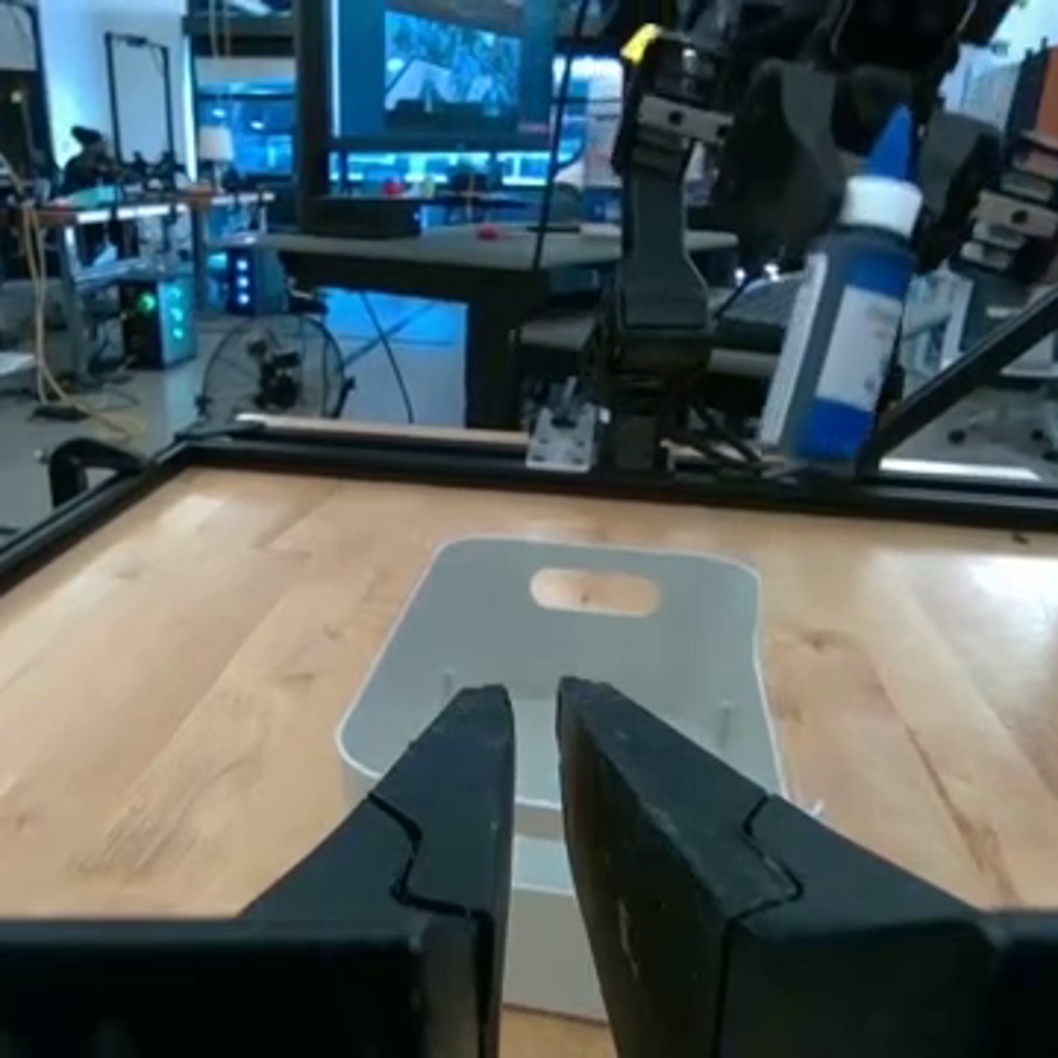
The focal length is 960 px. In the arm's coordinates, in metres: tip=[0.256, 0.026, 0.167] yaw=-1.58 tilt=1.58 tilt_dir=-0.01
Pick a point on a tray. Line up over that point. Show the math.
Tray: pixel (683, 630)
Spot straight below the gripper: below the picture
Error right in the picture ≈ 0.098 m
Error up in the picture ≈ 0.278 m
Picture right, in the arm's axes = (cos(yaw), sin(yaw)) = (cos(-1.58), sin(-1.58)) = (-0.009, -1.000)
Picture up, in the arm's axes = (-sin(yaw), cos(yaw)) = (1.000, -0.009)
Move = error right * picture right + error up * picture up = 0.098 * (-0.009, -1.000) + 0.278 * (1.000, -0.009) = (0.277, -0.101) m
Goal = tip + move = (0.256, 0.026) + (0.277, -0.101) = (0.533, -0.075) m
Length of the move = sqrt(0.277^2 + (-0.101)^2) = 0.295 m
Already lined up (within 0.02 m)? 0.295 >= 0.02, so no
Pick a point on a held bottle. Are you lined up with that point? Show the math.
Held bottle: pixel (841, 292)
Spot straight below the gripper: below the picture
Error right in the picture ≈ 0.121 m
Error up in the picture ≈ 0.222 m
Picture right, in the arm's axes = (cos(yaw), sin(yaw)) = (cos(-1.58), sin(-1.58)) = (-0.009, -1.000)
Picture up, in the arm's axes = (-sin(yaw), cos(yaw)) = (1.000, -0.009)
Move = error right * picture right + error up * picture up = 0.121 * (-0.009, -1.000) + 0.222 * (1.000, -0.009) = (0.221, -0.123) m
Goal = tip + move = (0.256, 0.026) + (0.221, -0.123) = (0.477, -0.097) m
Length of the move = sqrt(0.221^2 + (-0.123)^2) = 0.253 m
Lined up (within 0.02 m)? 0.253 >= 0.02, so no
